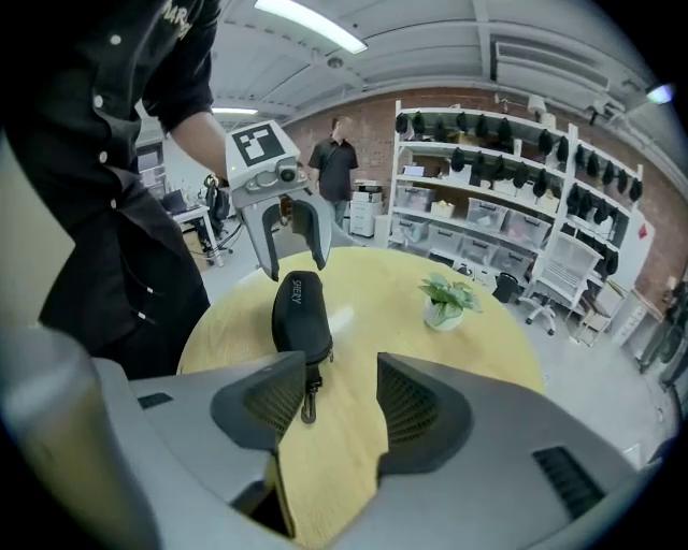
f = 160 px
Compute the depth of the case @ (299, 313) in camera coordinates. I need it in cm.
19.1
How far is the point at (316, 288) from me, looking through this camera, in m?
0.241
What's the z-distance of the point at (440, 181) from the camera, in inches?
64.2
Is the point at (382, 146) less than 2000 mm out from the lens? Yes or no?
no
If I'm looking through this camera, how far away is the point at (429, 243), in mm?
2011
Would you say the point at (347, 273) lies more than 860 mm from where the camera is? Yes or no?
no
